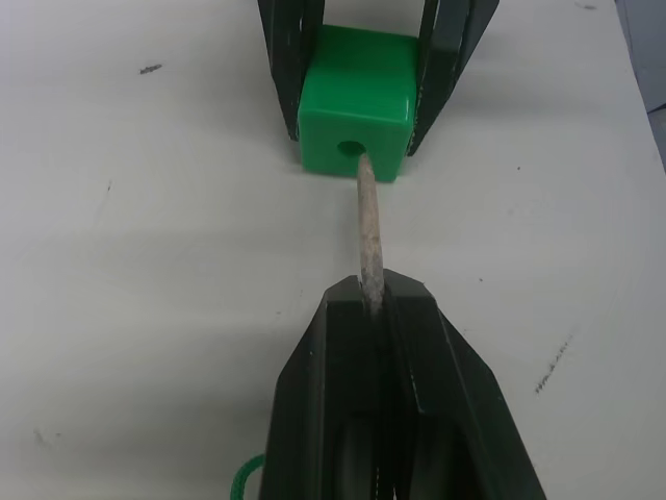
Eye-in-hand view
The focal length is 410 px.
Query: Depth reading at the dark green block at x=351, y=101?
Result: about 9.7 cm
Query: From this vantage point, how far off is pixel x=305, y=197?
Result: about 11.7 cm
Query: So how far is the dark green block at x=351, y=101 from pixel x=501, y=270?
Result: about 5.8 cm
